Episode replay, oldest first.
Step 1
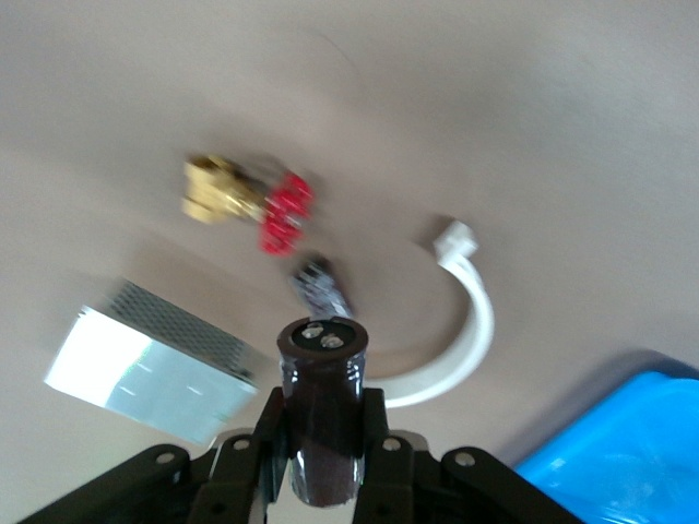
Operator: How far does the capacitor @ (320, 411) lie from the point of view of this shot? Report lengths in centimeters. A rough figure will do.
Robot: 13 centimetres
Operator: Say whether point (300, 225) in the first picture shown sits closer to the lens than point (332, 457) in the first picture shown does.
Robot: no
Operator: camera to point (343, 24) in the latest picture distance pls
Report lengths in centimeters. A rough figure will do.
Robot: 22 centimetres
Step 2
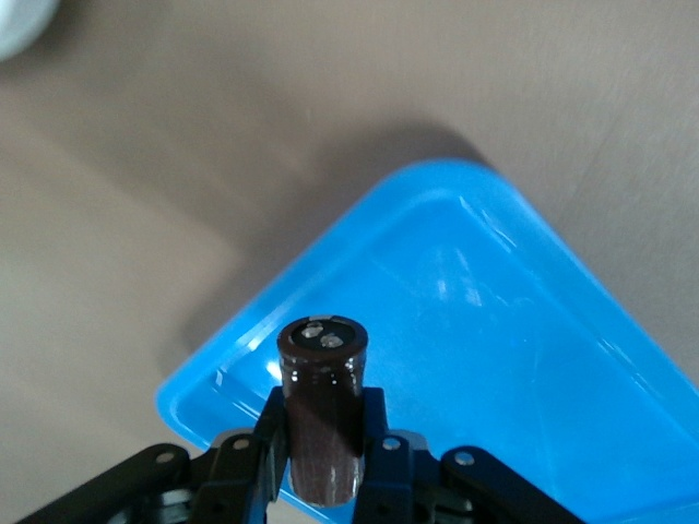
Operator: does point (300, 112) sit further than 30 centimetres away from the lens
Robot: no
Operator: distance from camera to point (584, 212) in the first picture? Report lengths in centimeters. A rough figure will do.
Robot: 29 centimetres
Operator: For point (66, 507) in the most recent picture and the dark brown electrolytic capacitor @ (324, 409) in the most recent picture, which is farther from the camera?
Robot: the dark brown electrolytic capacitor @ (324, 409) in the most recent picture
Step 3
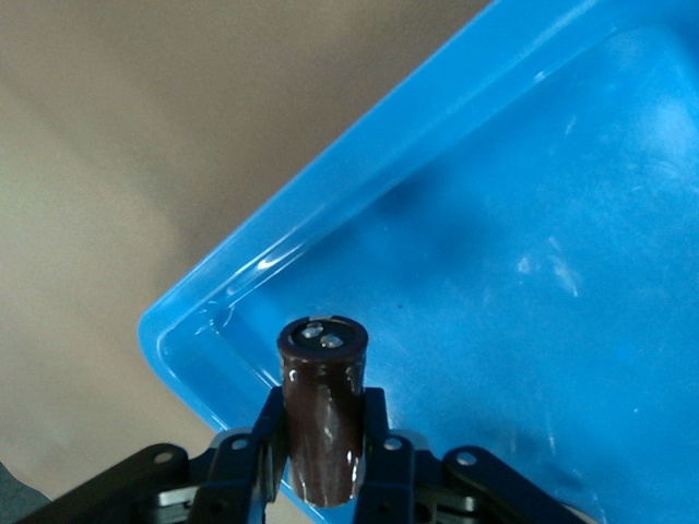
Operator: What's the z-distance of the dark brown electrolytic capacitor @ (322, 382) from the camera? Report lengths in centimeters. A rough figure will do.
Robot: 13 centimetres
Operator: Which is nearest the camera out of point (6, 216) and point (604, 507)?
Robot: point (604, 507)
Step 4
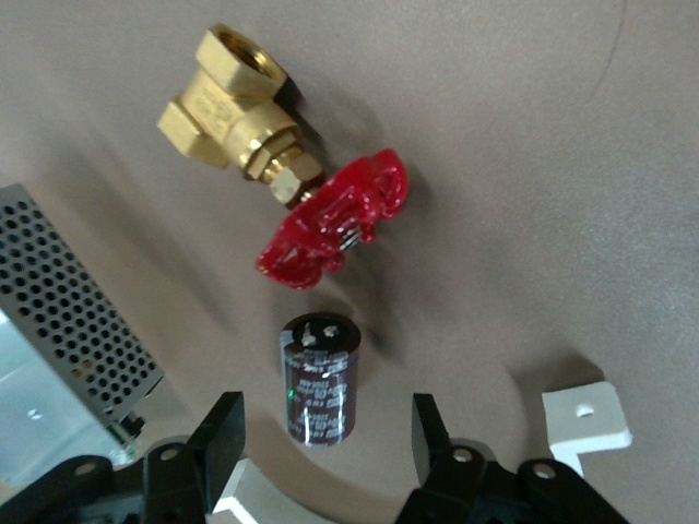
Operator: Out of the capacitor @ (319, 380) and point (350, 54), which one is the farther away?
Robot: the capacitor @ (319, 380)
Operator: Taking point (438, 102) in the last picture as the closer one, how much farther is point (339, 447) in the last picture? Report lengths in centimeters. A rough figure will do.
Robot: 8 centimetres
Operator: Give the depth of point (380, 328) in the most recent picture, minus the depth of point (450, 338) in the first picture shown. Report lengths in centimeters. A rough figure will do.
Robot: -18 centimetres
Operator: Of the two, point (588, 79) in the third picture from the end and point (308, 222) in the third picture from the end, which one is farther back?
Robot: point (308, 222) in the third picture from the end
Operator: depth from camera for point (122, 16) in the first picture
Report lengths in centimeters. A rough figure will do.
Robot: 22 centimetres
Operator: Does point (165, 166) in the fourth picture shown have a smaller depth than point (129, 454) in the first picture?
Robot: yes
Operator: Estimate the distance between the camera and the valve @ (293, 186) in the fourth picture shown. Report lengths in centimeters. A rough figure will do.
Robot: 12 centimetres
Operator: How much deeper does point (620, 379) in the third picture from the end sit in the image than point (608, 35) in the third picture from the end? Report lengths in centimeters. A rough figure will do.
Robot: 8 centimetres
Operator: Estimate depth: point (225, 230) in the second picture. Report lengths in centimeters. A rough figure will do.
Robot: 22 centimetres
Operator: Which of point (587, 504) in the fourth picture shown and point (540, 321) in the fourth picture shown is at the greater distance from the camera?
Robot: point (540, 321) in the fourth picture shown
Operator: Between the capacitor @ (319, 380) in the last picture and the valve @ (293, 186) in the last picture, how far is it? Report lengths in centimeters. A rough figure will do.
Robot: 7 centimetres
